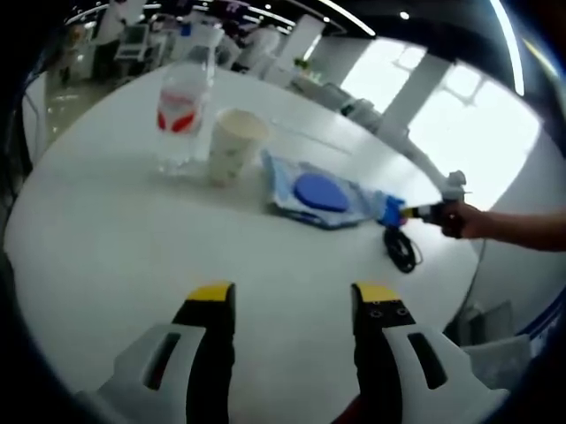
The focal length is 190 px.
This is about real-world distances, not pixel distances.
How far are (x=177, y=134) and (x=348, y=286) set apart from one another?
10.28 inches

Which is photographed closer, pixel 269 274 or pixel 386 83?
pixel 269 274

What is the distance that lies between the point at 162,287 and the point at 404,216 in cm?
46.2

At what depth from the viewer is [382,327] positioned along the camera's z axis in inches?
2.53

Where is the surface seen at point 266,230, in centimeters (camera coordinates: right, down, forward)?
(-2.7, 2.7, 21.4)

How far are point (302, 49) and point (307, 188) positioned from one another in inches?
216.59

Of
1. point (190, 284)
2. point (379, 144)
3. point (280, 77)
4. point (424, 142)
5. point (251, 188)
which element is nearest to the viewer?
point (190, 284)

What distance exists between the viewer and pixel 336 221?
10.79 inches

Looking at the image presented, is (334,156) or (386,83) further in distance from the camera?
(386,83)

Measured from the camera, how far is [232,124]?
0.667 ft

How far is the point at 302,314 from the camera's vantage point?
16.4cm

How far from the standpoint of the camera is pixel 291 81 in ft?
8.922

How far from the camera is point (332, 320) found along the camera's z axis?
6.76 inches

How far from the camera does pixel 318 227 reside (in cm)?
26.0

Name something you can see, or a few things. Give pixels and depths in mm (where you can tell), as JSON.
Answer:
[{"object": "white round table", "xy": [106, 246]}, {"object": "blue round lid", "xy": [317, 191], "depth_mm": 291}, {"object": "paper cup", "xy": [229, 147], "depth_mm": 179}, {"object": "clear water bottle", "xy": [180, 110]}, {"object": "black coiled cable", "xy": [400, 250]}]

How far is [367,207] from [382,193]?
0.209 feet

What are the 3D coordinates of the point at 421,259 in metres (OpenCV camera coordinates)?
(0.309, 0.122, 0.354)

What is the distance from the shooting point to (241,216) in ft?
0.691
